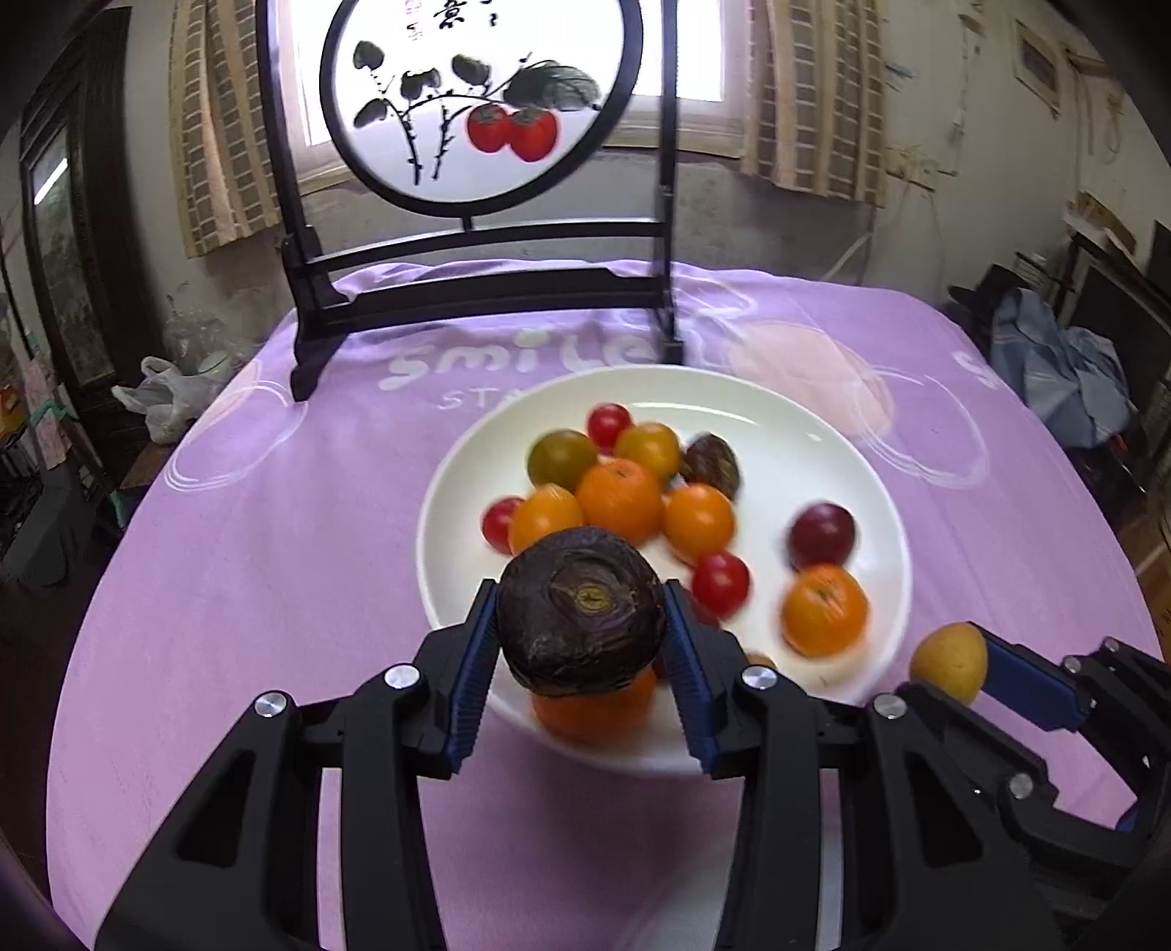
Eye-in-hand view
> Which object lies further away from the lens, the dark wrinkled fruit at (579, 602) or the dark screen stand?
dark screen stand
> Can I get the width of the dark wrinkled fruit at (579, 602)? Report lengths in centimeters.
4
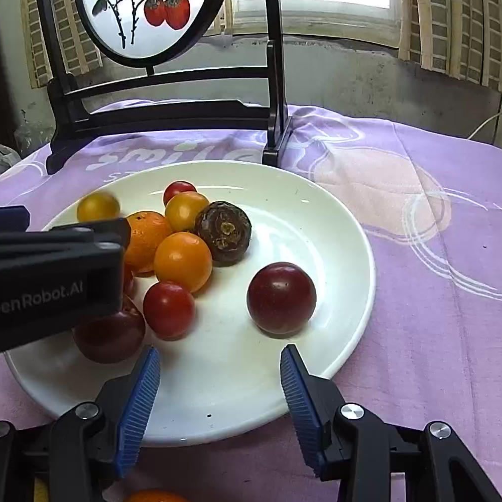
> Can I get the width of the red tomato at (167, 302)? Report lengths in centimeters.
3
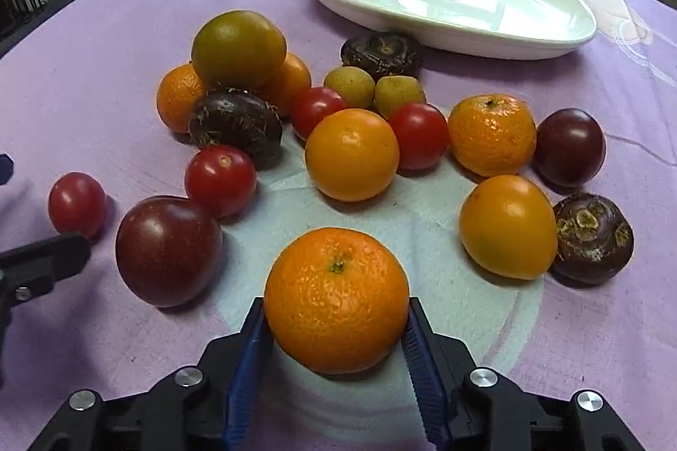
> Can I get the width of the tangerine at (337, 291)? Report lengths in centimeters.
4
